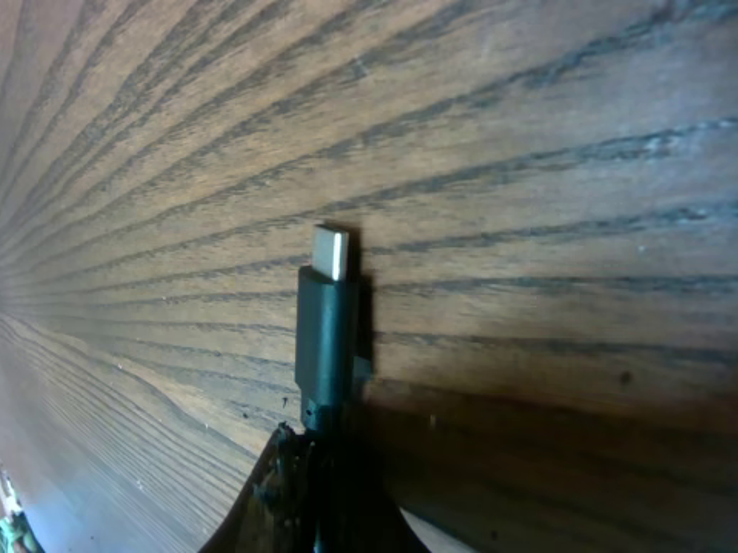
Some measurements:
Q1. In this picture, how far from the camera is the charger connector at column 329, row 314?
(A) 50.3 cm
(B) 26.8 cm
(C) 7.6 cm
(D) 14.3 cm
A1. C

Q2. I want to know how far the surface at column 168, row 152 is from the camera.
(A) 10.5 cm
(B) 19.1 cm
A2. A

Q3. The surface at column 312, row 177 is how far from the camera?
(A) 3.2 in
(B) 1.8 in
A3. A

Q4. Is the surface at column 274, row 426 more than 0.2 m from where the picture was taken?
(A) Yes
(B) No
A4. B

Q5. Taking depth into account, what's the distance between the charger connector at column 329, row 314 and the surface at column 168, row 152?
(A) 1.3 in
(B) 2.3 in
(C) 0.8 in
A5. B

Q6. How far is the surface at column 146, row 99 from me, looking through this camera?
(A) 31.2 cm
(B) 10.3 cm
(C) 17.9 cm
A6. B

